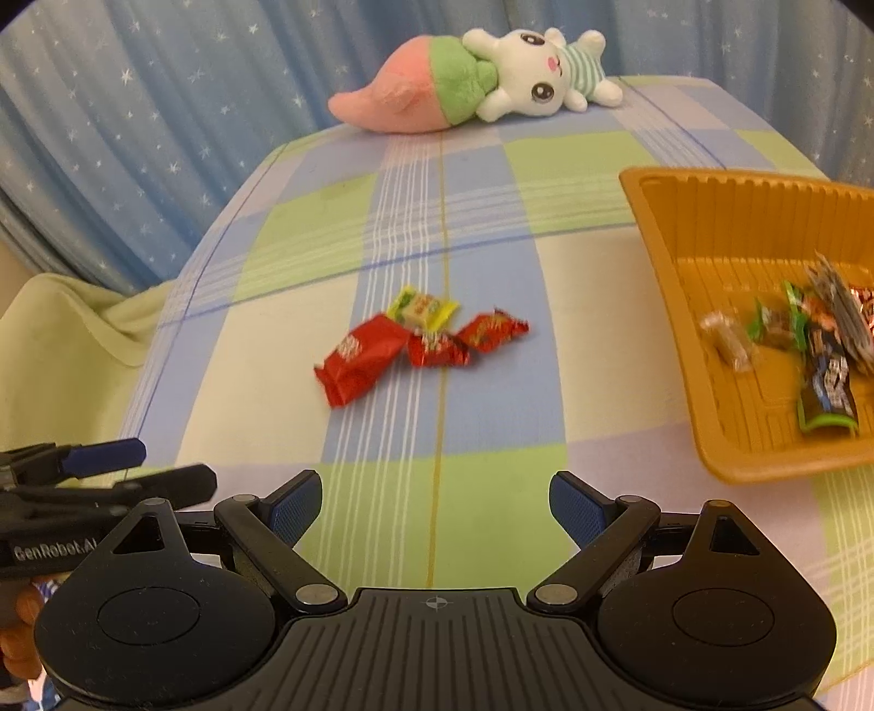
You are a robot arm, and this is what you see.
Suppose the planner mirrors the frame horizontally. Which side, left or right, holds the orange tray at column 724, row 235? Answer in JSON.
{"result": "left"}
Say the orange tray at column 724, row 235 is blown leftward. Does it drift toward the middle or the edge of the image? Answer in JSON.
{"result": "the middle"}
